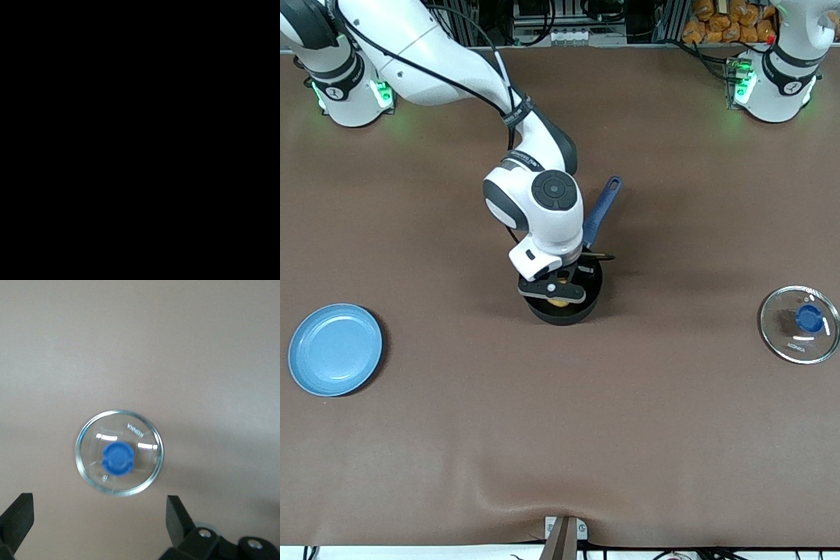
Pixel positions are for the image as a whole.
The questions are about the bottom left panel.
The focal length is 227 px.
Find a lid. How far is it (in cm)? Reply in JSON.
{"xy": [119, 461], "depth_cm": 40.0}
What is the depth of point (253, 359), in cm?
42.3
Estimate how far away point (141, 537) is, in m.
0.468
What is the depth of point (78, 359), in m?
0.444
